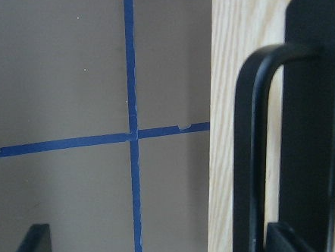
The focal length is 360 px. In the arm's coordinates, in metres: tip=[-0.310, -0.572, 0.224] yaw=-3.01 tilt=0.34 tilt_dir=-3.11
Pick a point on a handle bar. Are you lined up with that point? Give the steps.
Handle bar: pixel (250, 192)
Where the gripper would land: (74, 135)
Gap right in the image ~ 0.029 m
Gap up in the image ~ 0.024 m, after correcting for the viewing angle (in raw pixels, the point is below the landing spot)
Image right, in the arm's axes = (cos(yaw), sin(yaw)) = (cos(-3.01), sin(-3.01)) = (-0.991, -0.131)
Image up, in the arm's axes = (-sin(yaw), cos(yaw)) = (0.131, -0.991)
Move = gap right * image right + gap up * image up = 0.029 * (-0.991, -0.131) + 0.024 * (0.131, -0.991) = (-0.026, -0.028) m
New position = tip + move = (-0.310, -0.572) + (-0.026, -0.028) = (-0.336, -0.600) m
Length of the move = sqrt((-0.026)**2 + (-0.028)**2) = 0.038 m
Lined up (within 0.02 m)? 0.038 >= 0.02, so no
